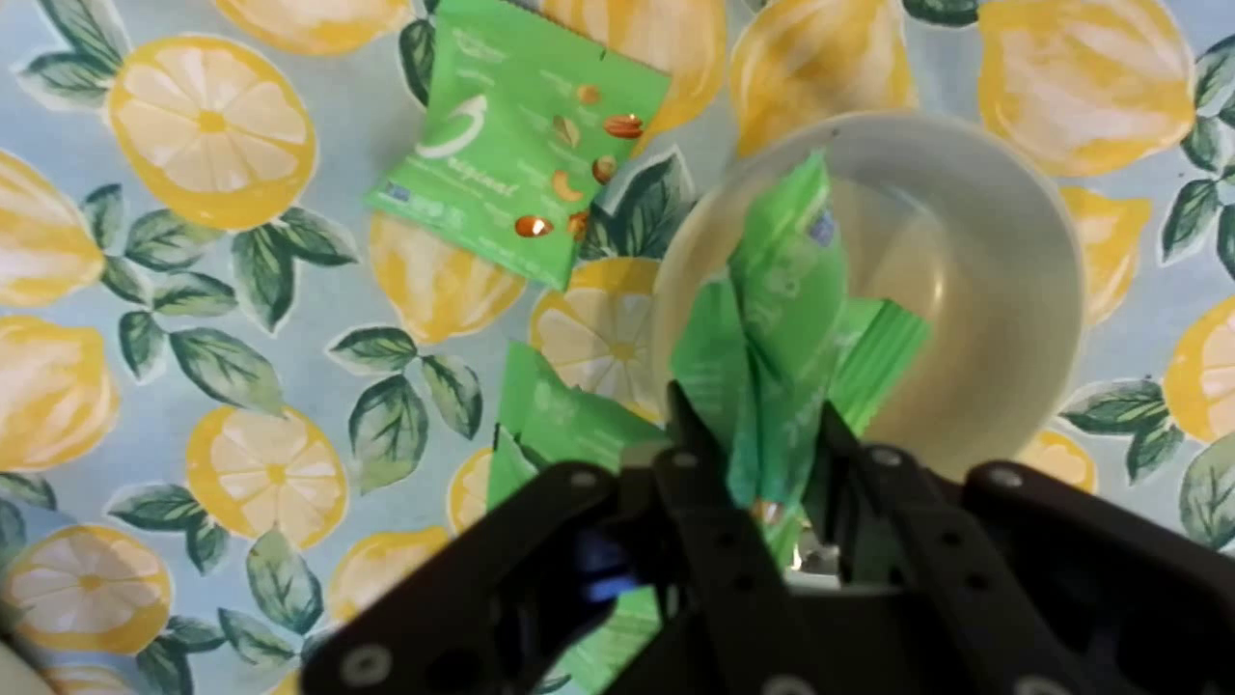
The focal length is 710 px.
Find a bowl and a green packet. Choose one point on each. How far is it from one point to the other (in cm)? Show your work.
Bowl: pixel (958, 235), depth ≈ 27.1 cm
Green packet: pixel (542, 102), depth ≈ 26.4 cm
Gap across the image ≈ 16.6 cm
Depth gap = 27.1 - 26.4 = 0.7 cm
Total distance = sqrt(gap across the image^2 + depth gap^2) = sqrt(16.6^2 + 0.7^2) = 16.6 cm
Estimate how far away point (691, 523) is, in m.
0.101
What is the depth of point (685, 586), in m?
0.094
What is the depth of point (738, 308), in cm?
14.7
